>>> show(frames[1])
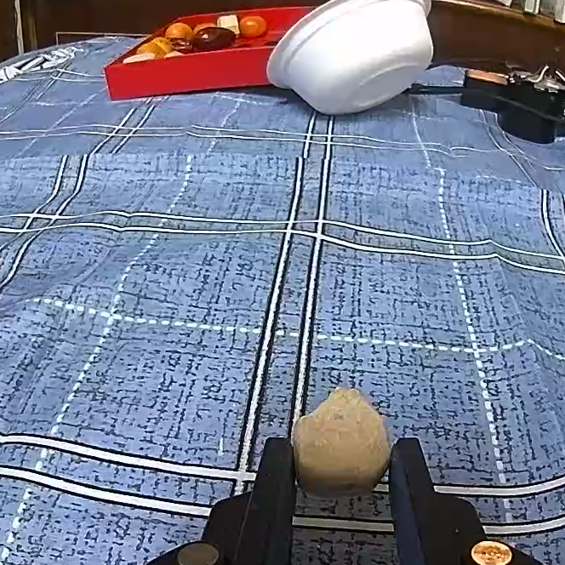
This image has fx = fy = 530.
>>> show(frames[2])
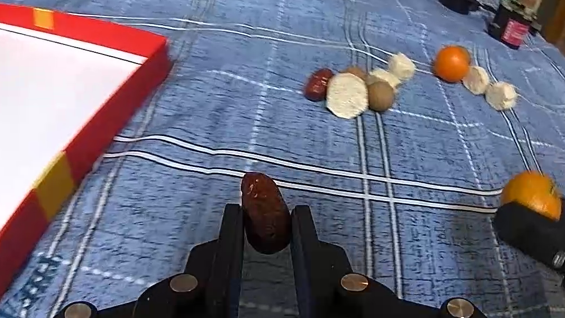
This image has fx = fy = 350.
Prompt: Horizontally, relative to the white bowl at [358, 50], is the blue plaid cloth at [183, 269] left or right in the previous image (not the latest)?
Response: Left.

